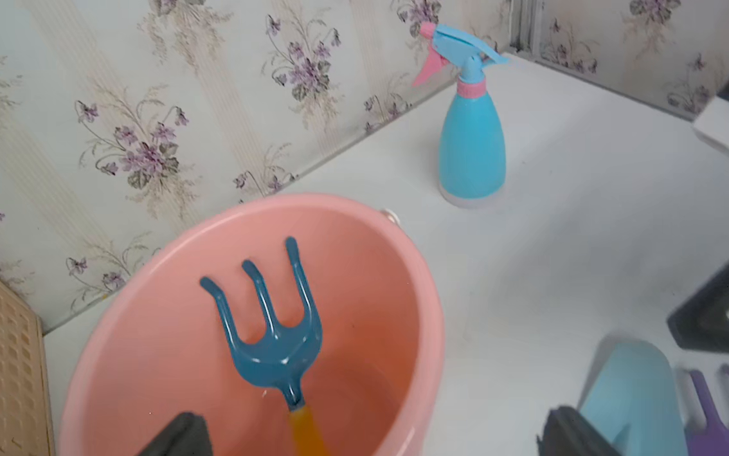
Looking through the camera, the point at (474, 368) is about 411 millimeters away.
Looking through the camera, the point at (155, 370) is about 312 millimeters away.
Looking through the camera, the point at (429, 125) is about 656 millimeters away.
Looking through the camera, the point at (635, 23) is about 639 millimeters away.
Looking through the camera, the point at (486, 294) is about 456 millimeters away.
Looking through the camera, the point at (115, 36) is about 453 millimeters away.
